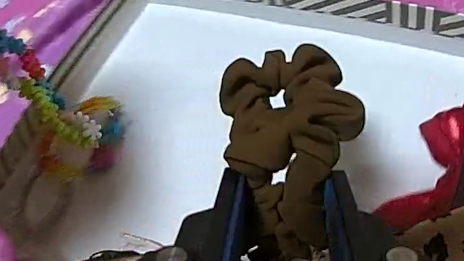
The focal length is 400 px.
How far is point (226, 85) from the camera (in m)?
0.131
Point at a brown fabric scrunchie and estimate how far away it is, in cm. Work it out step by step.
Location: (298, 137)
Edge pixels: (224, 156), (339, 147)
Apparent size = sqrt((339 - 224)**2 + (156 - 147)**2) = 115 px
True size ~ 3.4 cm
Distance from the camera = focal length * true size / apparent size = 400 * 3.4 / 115 = 11.8 cm
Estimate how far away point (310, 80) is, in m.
0.129
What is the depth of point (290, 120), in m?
0.119
